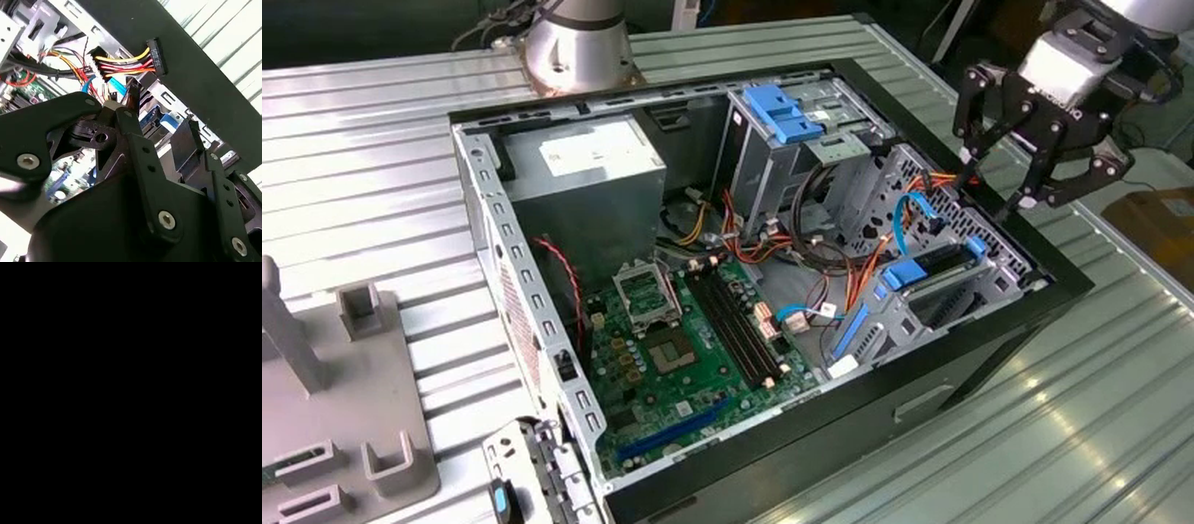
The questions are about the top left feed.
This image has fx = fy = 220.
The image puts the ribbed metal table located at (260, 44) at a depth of 0.308m.
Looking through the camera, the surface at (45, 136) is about 0.079m away.
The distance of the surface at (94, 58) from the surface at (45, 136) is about 0.098m.
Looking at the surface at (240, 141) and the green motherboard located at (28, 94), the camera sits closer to the surface at (240, 141).
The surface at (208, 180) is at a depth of 0.096m.
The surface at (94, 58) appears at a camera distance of 0.159m.
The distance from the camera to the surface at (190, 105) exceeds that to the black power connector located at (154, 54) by 0.025m.
